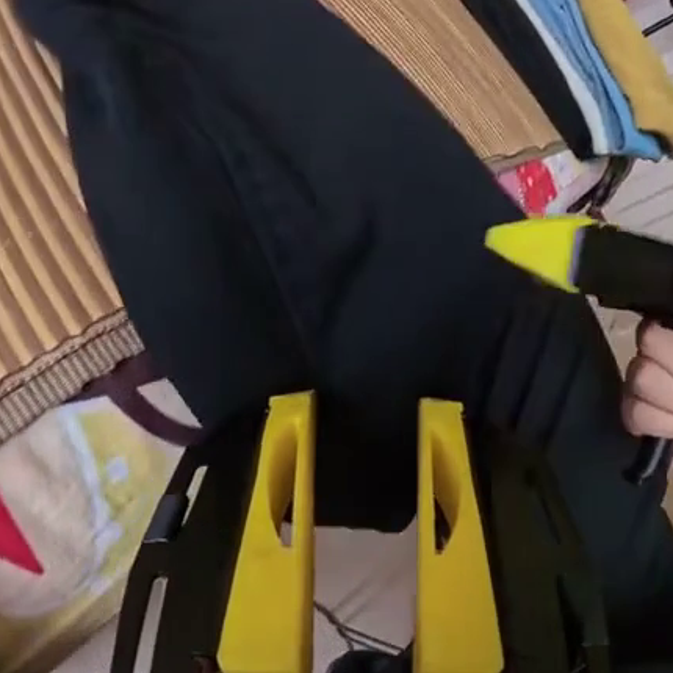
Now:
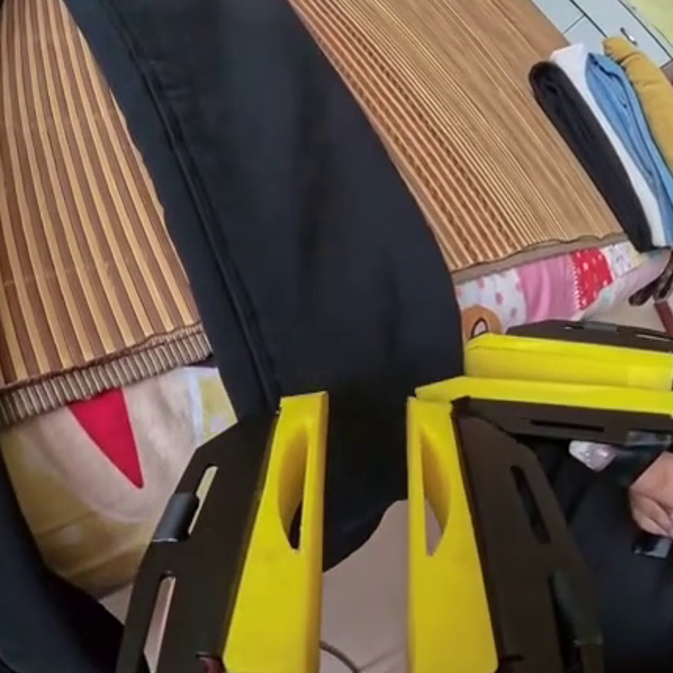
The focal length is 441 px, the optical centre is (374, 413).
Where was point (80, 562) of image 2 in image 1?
[1, 669]
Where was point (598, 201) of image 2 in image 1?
[535, 107]
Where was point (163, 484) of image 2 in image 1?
[70, 557]
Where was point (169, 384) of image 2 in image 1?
[42, 436]
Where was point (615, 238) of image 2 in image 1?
[556, 147]
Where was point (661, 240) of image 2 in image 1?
[603, 147]
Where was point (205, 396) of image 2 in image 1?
[93, 441]
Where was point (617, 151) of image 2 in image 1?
[553, 53]
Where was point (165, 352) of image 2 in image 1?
[24, 396]
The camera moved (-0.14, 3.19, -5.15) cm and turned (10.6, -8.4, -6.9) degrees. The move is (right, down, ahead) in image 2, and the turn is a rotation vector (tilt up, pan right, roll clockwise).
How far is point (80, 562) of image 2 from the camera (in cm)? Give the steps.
In image 1: (1, 669)
Lens distortion: too large to triangulate
Depth by eye ≈ 16.3 cm
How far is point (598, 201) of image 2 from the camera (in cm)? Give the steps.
In image 1: (535, 107)
Lens distortion: too large to triangulate
Depth by eye ≈ 56.5 cm
